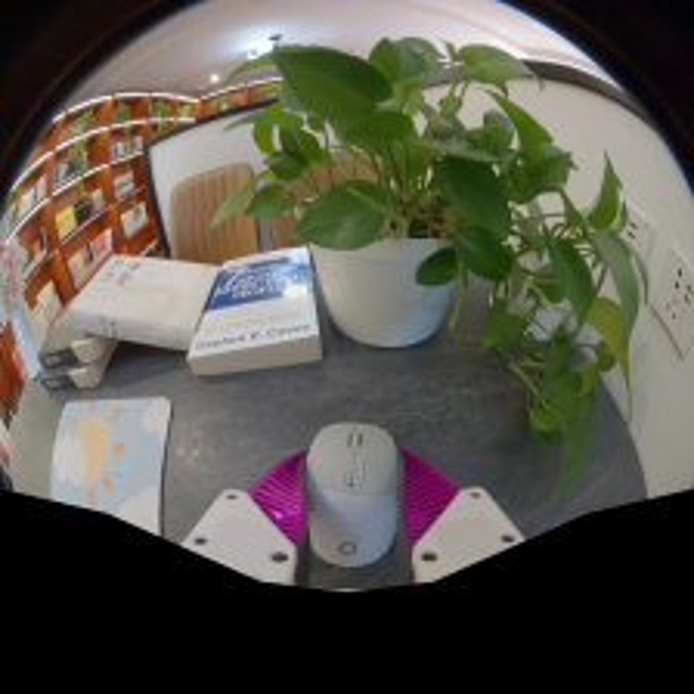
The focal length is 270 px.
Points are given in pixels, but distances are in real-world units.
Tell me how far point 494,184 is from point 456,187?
0.02m

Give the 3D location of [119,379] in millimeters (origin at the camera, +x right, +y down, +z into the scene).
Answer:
(-295, 43, 252)

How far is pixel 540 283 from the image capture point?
0.18 meters

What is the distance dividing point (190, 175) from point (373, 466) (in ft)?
4.49

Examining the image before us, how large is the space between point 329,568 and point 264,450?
108mm

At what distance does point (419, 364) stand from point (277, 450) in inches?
6.16

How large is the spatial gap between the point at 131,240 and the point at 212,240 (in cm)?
185.7

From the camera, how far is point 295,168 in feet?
0.57

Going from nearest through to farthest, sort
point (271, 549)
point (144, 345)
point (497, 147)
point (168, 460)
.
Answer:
point (271, 549) < point (497, 147) < point (168, 460) < point (144, 345)

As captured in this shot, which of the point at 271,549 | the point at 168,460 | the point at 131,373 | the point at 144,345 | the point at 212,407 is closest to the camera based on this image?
the point at 271,549

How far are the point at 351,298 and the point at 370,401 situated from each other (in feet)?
0.30

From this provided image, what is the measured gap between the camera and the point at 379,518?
0.11 m

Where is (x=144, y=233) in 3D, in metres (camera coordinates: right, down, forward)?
(-2.285, -1.259, 2.174)

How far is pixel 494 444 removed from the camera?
0.637 feet

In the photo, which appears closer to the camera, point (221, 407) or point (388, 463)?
point (388, 463)

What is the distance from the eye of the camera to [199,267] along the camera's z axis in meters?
0.34

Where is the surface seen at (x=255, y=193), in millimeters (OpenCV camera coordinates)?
(-76, -125, 188)

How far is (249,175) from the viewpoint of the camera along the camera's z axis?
0.87 meters

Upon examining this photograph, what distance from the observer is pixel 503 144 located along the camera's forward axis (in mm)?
117

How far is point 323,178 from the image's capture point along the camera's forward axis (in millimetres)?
739

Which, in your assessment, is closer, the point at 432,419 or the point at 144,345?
the point at 432,419

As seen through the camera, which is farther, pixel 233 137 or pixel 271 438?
pixel 233 137

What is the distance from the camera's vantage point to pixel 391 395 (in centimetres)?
23.7
